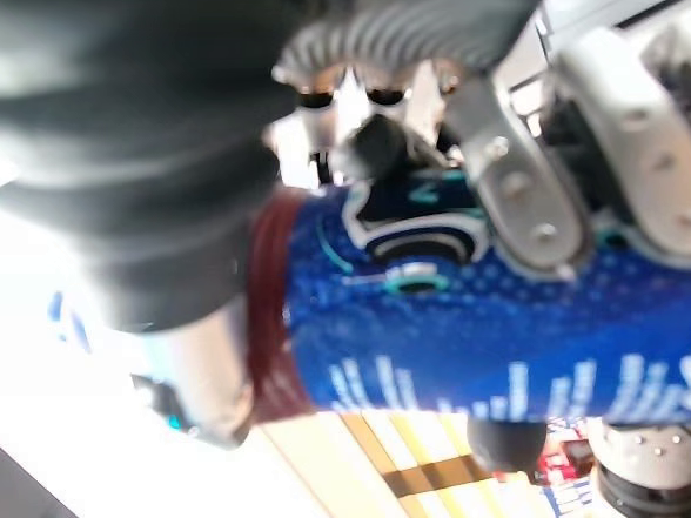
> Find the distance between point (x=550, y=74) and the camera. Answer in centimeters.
7.2
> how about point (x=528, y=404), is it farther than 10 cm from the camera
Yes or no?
No
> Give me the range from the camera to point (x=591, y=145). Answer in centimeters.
6.3
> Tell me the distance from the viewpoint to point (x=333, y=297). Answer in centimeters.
7.5
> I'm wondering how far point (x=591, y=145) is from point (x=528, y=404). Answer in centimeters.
5.0
